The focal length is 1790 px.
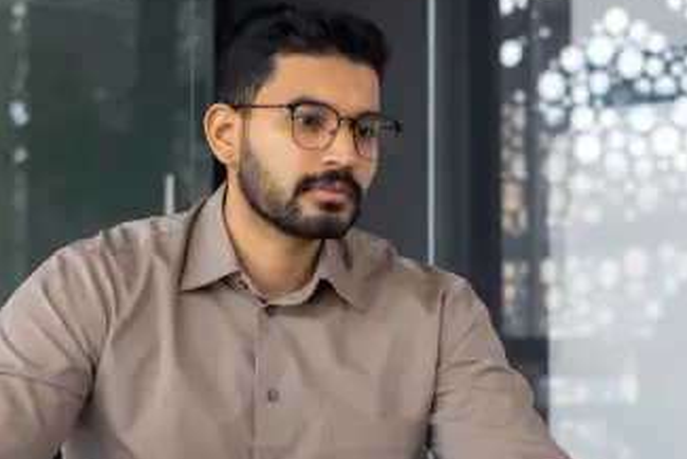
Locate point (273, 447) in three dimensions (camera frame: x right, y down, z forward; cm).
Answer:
(-9, 28, 233)

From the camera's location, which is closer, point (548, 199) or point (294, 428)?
point (294, 428)

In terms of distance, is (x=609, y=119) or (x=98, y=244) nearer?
(x=98, y=244)

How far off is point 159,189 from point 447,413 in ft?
8.58

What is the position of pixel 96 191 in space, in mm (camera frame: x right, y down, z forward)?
(-663, -102, 4802)

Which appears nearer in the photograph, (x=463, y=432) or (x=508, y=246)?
(x=463, y=432)

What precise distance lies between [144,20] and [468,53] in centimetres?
92

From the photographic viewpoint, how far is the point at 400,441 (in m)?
2.34

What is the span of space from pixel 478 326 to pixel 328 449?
0.91 ft

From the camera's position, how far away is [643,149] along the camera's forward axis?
14.1 feet

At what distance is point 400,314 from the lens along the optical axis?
2409mm

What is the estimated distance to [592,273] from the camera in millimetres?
4360

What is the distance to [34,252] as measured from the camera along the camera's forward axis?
15.5ft

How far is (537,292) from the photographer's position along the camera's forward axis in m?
4.46

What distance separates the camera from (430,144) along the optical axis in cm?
467

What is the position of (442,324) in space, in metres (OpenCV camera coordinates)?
(0.13, 0.13, 2.41)

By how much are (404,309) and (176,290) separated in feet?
1.02

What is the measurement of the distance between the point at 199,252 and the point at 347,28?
37 centimetres

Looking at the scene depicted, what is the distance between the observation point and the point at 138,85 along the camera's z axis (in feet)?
16.0

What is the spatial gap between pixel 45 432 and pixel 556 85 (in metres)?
2.52

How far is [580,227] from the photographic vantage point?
4.38m
